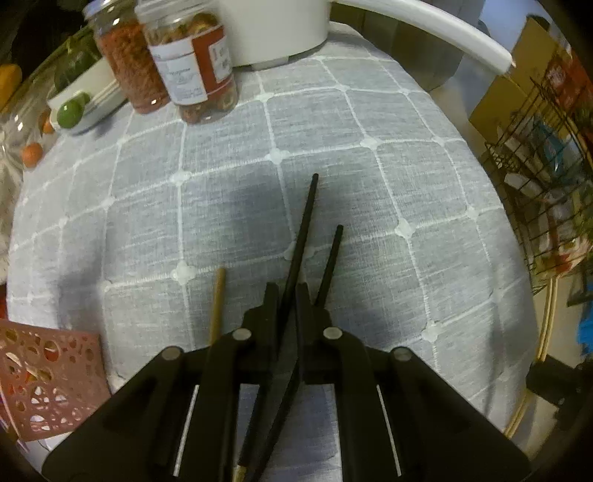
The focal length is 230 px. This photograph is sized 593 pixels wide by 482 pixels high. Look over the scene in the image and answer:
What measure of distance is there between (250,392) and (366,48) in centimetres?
38.2

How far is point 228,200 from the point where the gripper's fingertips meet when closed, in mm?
71

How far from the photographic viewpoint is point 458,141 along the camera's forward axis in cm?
16.0

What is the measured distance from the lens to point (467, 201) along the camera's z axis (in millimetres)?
141

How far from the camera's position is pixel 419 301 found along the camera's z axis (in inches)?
4.71

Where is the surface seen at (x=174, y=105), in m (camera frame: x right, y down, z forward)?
(-0.115, -0.131, 0.186)

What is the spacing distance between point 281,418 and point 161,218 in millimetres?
151

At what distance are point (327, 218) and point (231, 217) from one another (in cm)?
6.1

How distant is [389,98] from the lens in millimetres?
178

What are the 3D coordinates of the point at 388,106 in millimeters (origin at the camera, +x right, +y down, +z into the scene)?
(95, -119, 174)

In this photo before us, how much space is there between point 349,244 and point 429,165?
0.329 ft

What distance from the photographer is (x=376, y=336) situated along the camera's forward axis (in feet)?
0.376

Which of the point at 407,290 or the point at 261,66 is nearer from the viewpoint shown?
the point at 407,290

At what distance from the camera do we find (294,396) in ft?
0.338

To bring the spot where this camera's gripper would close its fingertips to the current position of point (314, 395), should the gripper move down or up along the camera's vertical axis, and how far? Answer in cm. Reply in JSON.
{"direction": "down", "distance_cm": 5.6}

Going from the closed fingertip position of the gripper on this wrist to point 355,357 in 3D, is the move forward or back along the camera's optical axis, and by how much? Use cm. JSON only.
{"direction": "back", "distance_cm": 7.2}

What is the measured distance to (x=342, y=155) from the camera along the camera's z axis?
156mm

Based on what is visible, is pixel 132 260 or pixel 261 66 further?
pixel 261 66

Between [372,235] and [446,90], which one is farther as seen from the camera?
[446,90]

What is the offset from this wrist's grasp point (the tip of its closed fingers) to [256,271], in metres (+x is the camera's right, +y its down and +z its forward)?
(-0.017, -0.013, 0.000)

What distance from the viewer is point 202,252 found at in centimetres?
13.5

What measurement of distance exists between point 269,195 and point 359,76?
0.172m

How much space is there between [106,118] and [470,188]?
0.399 meters

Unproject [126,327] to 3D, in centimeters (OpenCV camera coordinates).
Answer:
(-10.9, 6.4, 11.7)

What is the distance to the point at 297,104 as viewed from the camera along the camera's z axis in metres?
0.175

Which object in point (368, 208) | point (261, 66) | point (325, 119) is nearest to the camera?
point (368, 208)

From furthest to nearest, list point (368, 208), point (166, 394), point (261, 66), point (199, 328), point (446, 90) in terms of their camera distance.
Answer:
1. point (446, 90)
2. point (261, 66)
3. point (368, 208)
4. point (199, 328)
5. point (166, 394)
